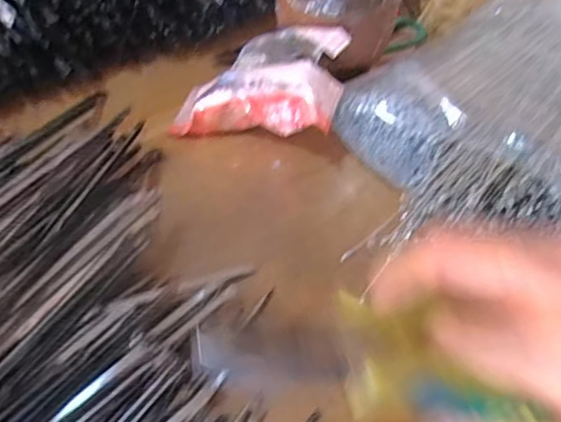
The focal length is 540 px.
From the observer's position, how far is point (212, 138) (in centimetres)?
38.6

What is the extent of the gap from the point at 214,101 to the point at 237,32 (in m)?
0.113

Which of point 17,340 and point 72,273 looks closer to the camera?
point 17,340

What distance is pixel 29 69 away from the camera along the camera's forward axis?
375mm

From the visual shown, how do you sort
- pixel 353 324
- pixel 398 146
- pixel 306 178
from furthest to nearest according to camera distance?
pixel 306 178, pixel 398 146, pixel 353 324

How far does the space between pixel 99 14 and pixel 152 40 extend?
0.146 ft

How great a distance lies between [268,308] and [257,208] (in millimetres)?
79

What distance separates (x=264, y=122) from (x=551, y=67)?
18.9 cm

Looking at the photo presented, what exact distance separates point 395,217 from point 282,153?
0.389 ft

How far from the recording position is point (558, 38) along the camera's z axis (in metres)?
0.368

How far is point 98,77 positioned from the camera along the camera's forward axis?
0.419m

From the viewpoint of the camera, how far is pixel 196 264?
1.052 ft

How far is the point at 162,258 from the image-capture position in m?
0.318

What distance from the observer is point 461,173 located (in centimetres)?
29.3

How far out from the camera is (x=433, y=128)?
1.018ft

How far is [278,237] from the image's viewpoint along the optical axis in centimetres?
34.1

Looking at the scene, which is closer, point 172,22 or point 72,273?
point 72,273

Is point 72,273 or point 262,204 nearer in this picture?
point 72,273

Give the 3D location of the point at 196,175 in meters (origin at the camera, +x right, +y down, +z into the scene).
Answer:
(-0.056, -0.024, 0.364)

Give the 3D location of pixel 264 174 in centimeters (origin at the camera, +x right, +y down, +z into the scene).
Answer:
(-1.1, -2.5, 37.1)

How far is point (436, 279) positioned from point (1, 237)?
0.192 meters

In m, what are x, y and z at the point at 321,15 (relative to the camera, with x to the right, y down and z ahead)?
(0.026, -0.126, 0.350)

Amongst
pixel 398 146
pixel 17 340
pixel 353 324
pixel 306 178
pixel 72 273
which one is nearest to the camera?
pixel 353 324
